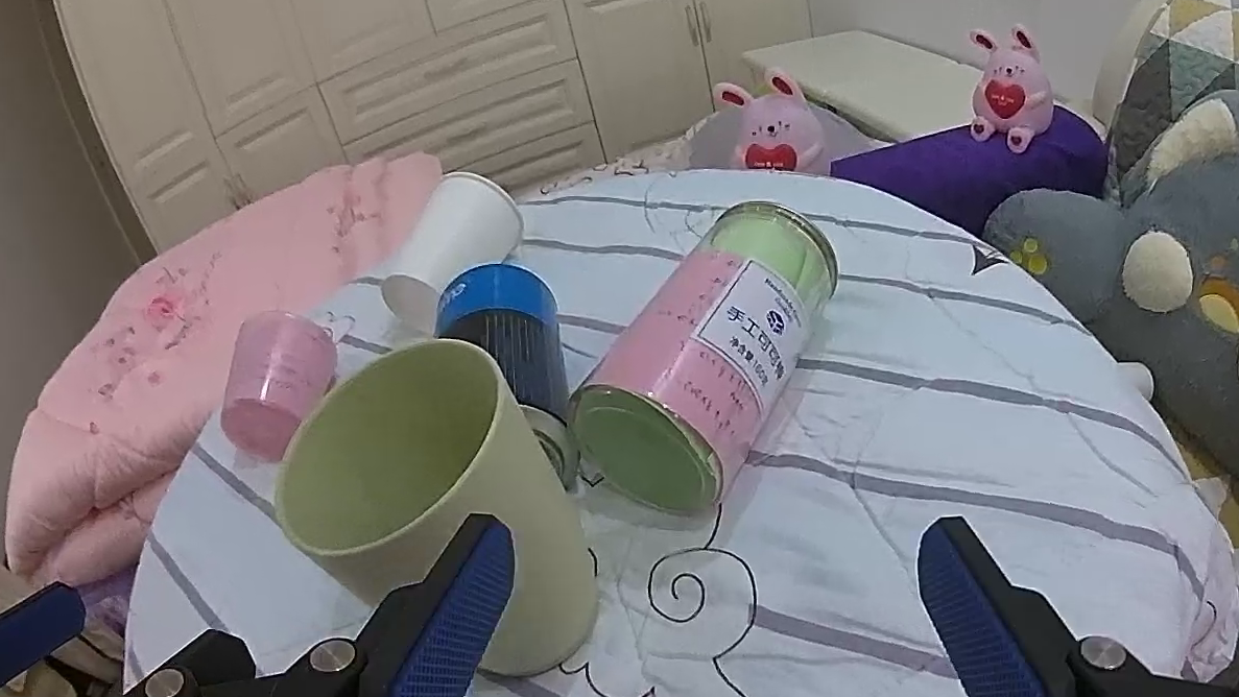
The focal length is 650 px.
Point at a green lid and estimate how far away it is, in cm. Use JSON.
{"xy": [646, 452], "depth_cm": 22.7}
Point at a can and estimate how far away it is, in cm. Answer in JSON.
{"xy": [674, 409], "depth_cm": 20.9}
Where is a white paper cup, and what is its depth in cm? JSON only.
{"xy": [472, 220], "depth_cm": 37.2}
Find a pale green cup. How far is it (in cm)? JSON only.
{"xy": [425, 442], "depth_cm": 20.2}
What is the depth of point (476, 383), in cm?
18.6
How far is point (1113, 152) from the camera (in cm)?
74.2
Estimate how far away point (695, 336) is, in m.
0.229
